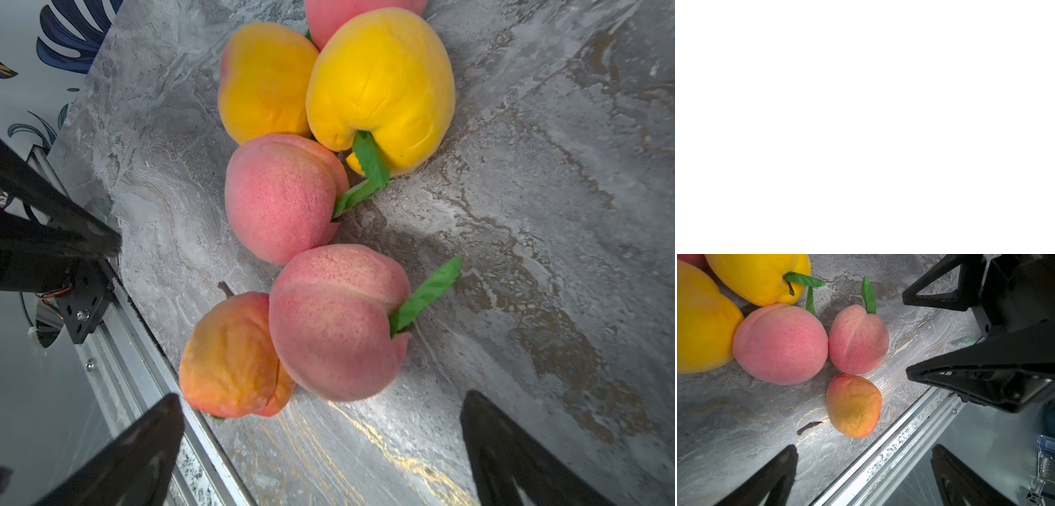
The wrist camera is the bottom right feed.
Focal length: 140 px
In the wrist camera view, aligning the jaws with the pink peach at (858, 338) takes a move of 0.7 centimetres left and 5.2 centimetres up.
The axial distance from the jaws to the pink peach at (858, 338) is 8.2 centimetres.
